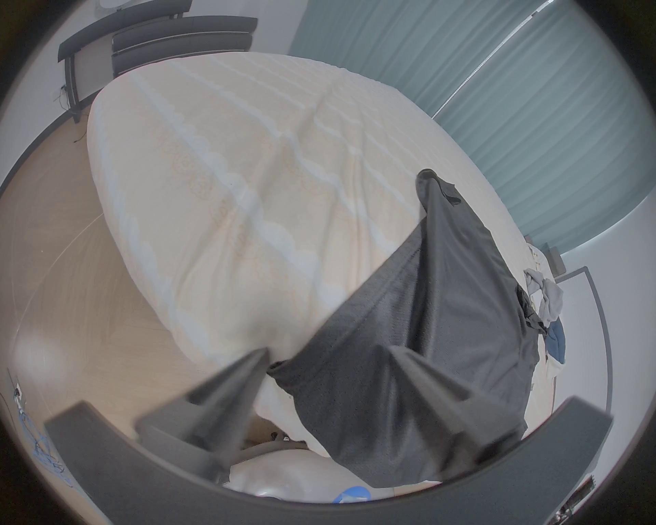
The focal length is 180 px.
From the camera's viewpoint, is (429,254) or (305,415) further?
(429,254)

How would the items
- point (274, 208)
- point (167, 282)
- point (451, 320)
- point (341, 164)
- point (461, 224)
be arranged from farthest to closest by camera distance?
point (461, 224) → point (341, 164) → point (451, 320) → point (274, 208) → point (167, 282)

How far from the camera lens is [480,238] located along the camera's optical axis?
257 mm

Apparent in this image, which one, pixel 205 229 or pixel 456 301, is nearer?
pixel 205 229

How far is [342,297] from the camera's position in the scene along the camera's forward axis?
108 mm

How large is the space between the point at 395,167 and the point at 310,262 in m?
0.19

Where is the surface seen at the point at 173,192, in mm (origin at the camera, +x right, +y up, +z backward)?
(-99, 45, -87)

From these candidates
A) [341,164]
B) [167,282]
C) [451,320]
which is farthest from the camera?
[341,164]

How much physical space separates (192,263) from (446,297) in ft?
0.65

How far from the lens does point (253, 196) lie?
0.357 ft

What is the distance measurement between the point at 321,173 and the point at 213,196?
0.09 meters

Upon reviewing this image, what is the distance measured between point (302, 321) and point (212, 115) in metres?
0.20

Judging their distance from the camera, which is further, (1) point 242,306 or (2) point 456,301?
(2) point 456,301

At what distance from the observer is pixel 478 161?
101.1cm

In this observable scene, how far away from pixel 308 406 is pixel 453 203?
0.33 meters

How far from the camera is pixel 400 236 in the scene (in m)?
0.16

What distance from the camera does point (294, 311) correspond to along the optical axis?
0.309ft

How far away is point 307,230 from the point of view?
11.6 centimetres

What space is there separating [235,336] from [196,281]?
1.38 inches

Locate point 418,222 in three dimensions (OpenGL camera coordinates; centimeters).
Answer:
(10.1, 4.4, -18.1)

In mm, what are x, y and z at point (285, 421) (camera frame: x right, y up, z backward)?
(-23, -89, -76)

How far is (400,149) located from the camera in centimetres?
25.4

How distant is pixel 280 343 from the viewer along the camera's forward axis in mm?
86
